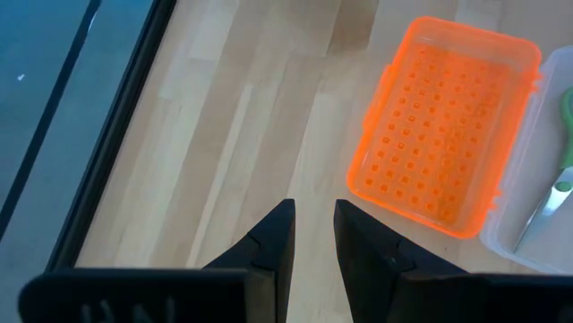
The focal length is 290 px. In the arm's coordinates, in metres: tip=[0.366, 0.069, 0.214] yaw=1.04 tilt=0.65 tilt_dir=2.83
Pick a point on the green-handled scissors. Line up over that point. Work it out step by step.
Green-handled scissors: at (556, 196)
Where the gripper would land: (331, 237)
Gap right in the image ≈ 0.223 m
Gap up in the image ≈ 0.036 m
Image right, in the arm's axes = (cos(yaw), sin(yaw)) = (cos(1.04), sin(1.04)) = (0.506, 0.862)
Image up, in the arm's axes = (-sin(yaw), cos(yaw)) = (-0.862, 0.506)
Move = gap right × image right + gap up × image up = 0.223 × (0.506, 0.862) + 0.036 × (-0.862, 0.506) = (0.082, 0.210) m
New position = tip + move = (0.366, 0.069) + (0.082, 0.210) = (0.448, 0.279) m
Length of the move = √(0.082² + 0.210²) = 0.225 m
Already lined up (within 0.02 m)? 0.225 ≥ 0.02, so no
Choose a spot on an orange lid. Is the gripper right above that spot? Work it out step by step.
Orange lid: at (442, 120)
Where the gripper would land: (331, 237)
Gap right in the image ≈ 0.127 m
Gap up in the image ≈ 0.123 m
Image right, in the arm's axes = (cos(yaw), sin(yaw)) = (cos(1.04), sin(1.04)) = (0.506, 0.862)
Image up, in the arm's axes = (-sin(yaw), cos(yaw)) = (-0.862, 0.506)
Move = gap right × image right + gap up × image up = 0.127 × (0.506, 0.862) + 0.123 × (-0.862, 0.506) = (-0.042, 0.172) m
New position = tip + move = (0.366, 0.069) + (-0.042, 0.172) = (0.324, 0.241) m
Length of the move = √((-0.042)² + 0.172²) = 0.177 m
Lined up (within 0.02 m)? 0.177 ≥ 0.02, so no
